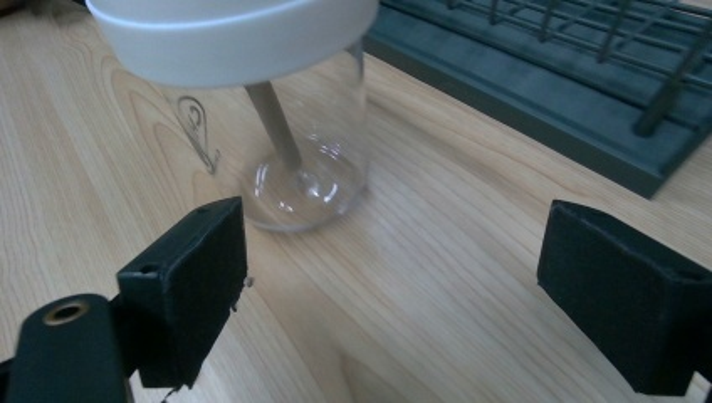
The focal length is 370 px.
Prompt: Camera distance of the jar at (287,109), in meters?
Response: Looks like 0.112 m.

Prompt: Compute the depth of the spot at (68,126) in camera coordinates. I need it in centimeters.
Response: Somewhere near 23.5 cm.

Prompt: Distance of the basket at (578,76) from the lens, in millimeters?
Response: 191 mm, roughly.

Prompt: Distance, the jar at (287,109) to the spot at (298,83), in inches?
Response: Roughly 0.4 in in a straight line.

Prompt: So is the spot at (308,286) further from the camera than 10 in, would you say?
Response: Nope.

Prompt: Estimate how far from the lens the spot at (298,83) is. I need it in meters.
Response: Around 0.105 m.

